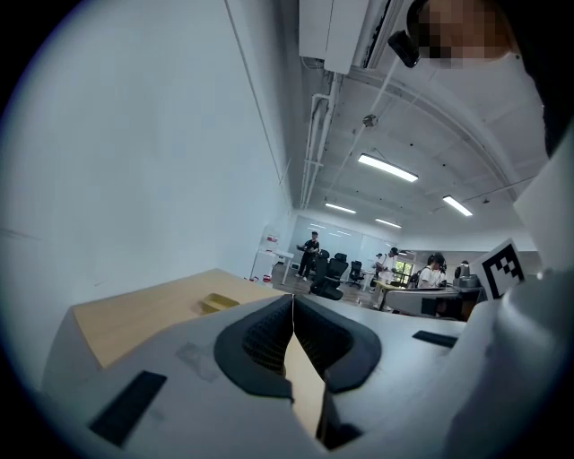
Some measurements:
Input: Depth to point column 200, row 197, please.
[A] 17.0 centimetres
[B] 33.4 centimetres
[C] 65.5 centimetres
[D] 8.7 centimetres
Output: [C]
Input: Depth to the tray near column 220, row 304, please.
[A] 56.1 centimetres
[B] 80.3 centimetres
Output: [A]
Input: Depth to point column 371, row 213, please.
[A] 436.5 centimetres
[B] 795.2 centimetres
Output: [A]
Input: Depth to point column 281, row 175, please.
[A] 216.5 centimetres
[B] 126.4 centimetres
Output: [A]
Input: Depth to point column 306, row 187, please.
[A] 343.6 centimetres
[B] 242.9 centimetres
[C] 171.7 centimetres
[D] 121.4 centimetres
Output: [A]
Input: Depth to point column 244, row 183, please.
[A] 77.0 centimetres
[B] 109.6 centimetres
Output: [B]
